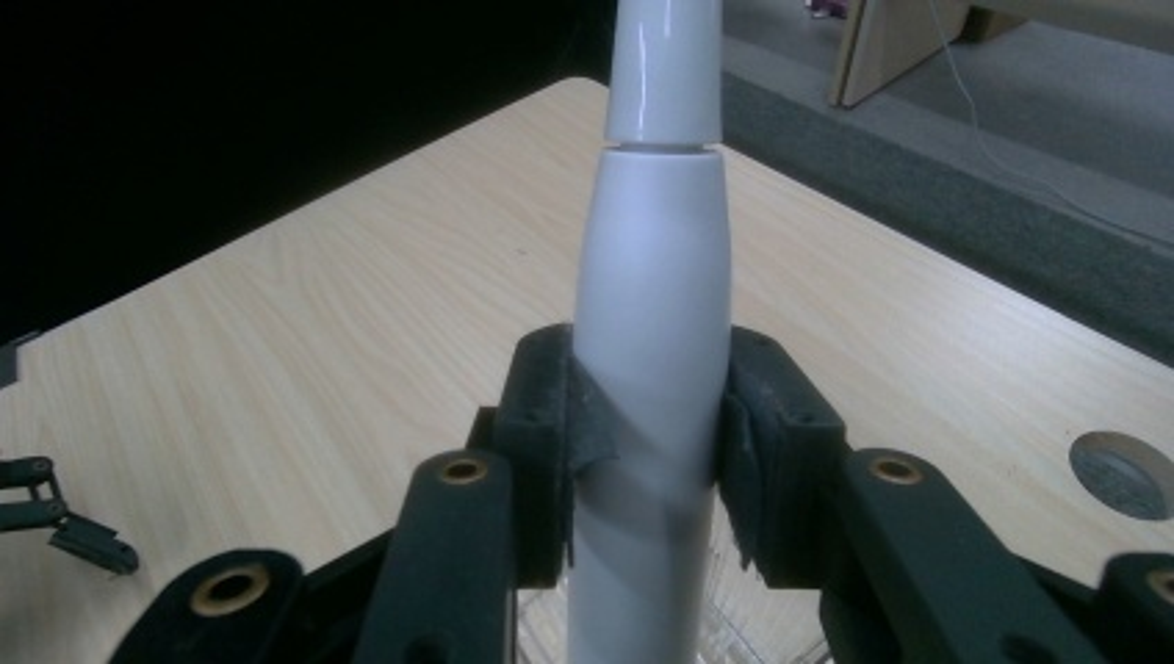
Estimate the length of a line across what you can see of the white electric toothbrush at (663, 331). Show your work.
True size ~ 2.3 cm
Endpoints: (574, 330), (729, 333)
Size in the image = sqrt((729 - 574)**2 + (333 - 330)**2) = 155 px
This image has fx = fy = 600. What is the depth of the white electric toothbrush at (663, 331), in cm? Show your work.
Distance from the camera = focal length * true size / size in the image = 600 * 2.3 / 155 = 8.9 cm
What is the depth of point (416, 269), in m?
0.446
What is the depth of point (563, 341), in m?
0.096
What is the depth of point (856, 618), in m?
0.067
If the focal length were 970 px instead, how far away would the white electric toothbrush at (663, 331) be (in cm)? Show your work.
Distance from the camera = focal length * true size / size in the image = 970 * 2.3 / 155 = 14.4 cm
